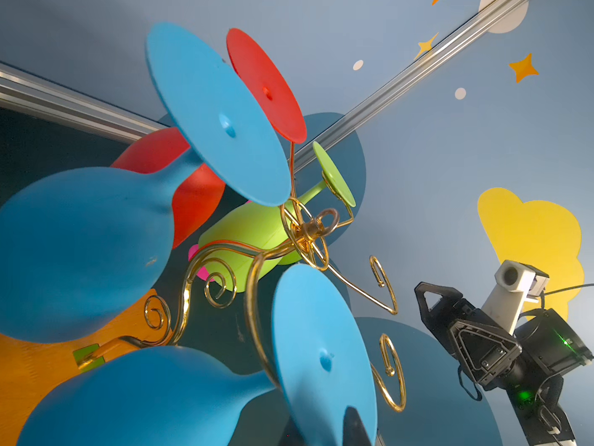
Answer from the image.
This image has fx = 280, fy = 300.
Quick one: the spot at (344, 118) or the spot at (152, 407), which is farther out from the camera?
Answer: The spot at (344, 118).
What distance is the spot at (348, 403) from the camera at? Round it. Say it as you would aloud.
Answer: Ten centimetres.
delta depth the spot at (435, 356) vs the spot at (62, 30)? Round it. Say it as you would aloud.
Answer: Thirty-five centimetres.
From this vantage point, how far off is the spot at (202, 13)? Round it. Say it as you would aloud.
Answer: Forty-one centimetres.
please estimate depth for the spot at (263, 377)
Round it. Say it as you would aloud.
Answer: Twelve centimetres.
How far is the spot at (152, 407) away from the spot at (263, 377)? Round it. Say it as you would aloud.
Answer: Five centimetres.
